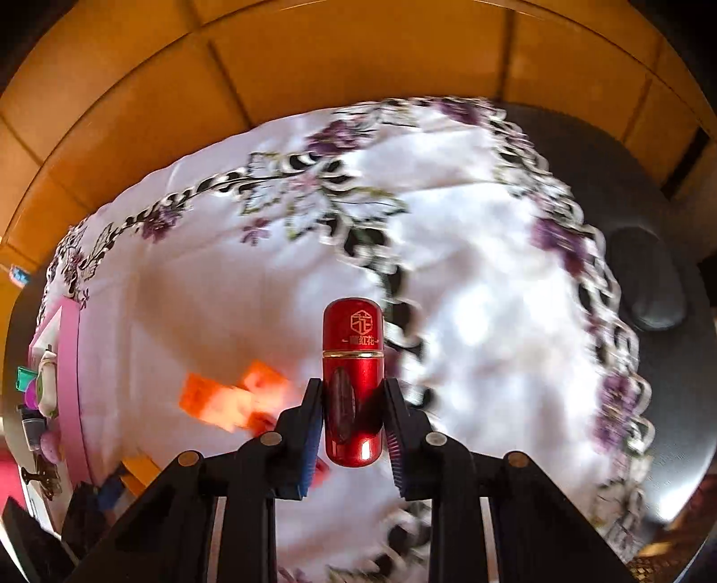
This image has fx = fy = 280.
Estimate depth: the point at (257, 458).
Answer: 2.7 in
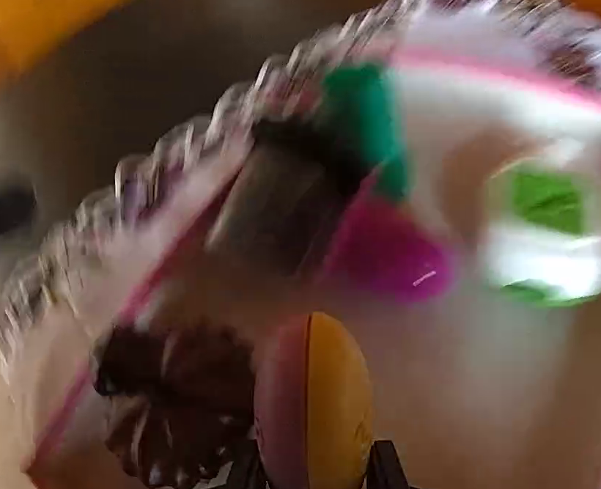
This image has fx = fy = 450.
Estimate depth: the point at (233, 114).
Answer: 12.5 in
